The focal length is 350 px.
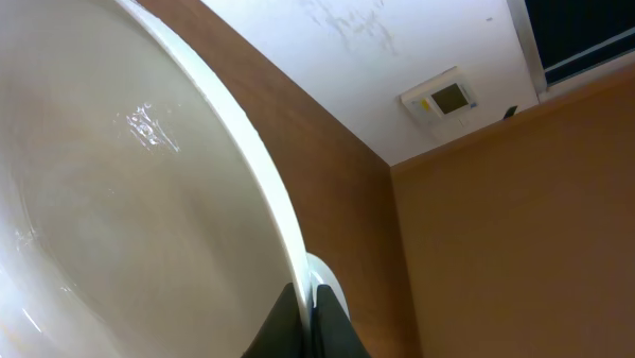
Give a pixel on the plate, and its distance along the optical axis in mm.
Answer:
(99, 199), 132 mm

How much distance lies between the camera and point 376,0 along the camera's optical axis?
1.785 ft

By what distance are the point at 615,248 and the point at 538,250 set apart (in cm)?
11.7

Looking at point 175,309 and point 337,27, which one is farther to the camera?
point 337,27

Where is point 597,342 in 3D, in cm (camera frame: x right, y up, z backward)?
(47.7, -27.8, -60.1)

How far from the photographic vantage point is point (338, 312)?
0.076 metres

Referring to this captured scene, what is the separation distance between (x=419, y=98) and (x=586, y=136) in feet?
1.151

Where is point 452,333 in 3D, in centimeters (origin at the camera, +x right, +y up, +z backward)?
(27.9, -31.9, -72.3)

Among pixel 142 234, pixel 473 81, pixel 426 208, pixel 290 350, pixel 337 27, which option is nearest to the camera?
pixel 290 350

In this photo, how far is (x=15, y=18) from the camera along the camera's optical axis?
104 millimetres

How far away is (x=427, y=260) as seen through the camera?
804mm

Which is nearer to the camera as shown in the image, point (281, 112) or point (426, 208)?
point (281, 112)

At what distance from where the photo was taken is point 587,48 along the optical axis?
68.6 cm

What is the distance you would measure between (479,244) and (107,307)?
75.9cm

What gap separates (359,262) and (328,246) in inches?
3.88

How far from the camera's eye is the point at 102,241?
136mm

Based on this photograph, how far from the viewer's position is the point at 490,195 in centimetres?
77.9

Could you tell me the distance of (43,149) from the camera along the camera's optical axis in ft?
0.426
